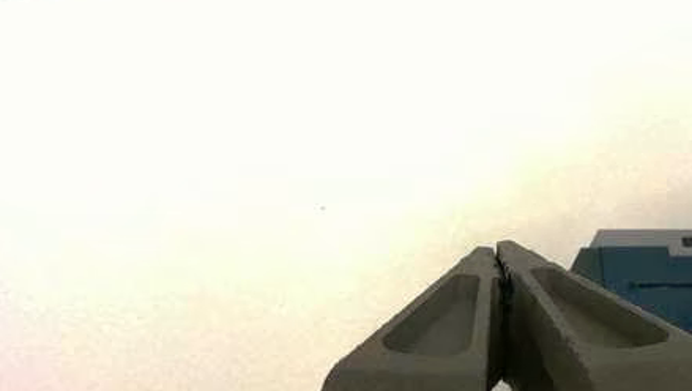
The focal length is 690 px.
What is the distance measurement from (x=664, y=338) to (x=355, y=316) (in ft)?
1.19

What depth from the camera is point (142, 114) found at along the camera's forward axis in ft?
1.73

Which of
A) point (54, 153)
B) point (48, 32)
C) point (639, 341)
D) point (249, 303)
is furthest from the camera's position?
point (48, 32)

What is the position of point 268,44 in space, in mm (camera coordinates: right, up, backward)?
(-59, 118, -543)

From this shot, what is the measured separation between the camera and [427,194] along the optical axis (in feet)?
1.55

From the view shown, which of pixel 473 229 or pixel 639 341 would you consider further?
pixel 473 229

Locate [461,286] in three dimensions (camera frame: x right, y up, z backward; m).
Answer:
(0.019, -0.015, -0.112)

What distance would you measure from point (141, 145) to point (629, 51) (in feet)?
1.23

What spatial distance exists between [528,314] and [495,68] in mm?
432

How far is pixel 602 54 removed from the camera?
1.667 feet

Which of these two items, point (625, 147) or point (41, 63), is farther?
point (41, 63)

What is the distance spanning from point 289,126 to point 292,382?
18.2 cm

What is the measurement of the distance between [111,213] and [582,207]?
32.1cm

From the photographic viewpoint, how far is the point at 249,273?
46.2 cm

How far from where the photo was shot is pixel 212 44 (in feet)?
1.80

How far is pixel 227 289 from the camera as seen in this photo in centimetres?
45.9

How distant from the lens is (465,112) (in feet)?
1.63

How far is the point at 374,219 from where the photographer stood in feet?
1.54

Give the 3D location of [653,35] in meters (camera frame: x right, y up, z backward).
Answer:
(0.245, 0.128, -0.511)

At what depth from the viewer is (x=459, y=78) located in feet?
1.68

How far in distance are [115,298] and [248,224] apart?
93 mm

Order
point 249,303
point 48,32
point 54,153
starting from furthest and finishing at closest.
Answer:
point 48,32, point 54,153, point 249,303
